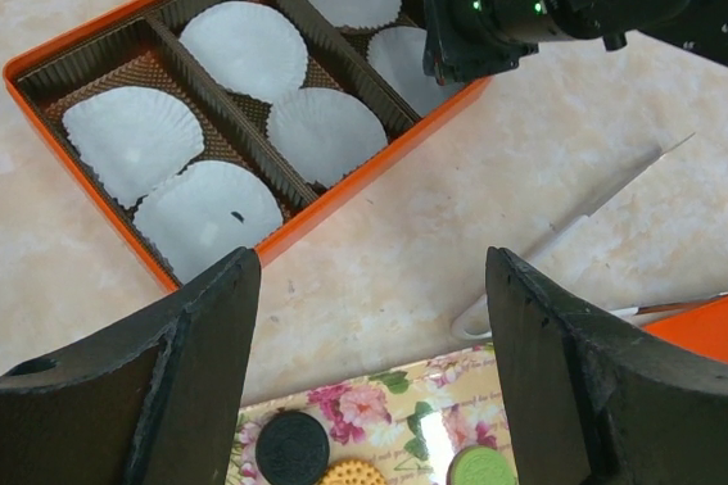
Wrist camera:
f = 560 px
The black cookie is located 0.245 meters from the end effector's fingertips.
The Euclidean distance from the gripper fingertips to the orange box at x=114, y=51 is 0.354 meters.
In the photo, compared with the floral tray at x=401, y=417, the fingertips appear higher.
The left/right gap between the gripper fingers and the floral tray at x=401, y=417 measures 0.020 meters right.
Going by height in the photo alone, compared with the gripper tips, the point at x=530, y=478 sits lower.
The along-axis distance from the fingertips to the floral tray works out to 0.043 meters.
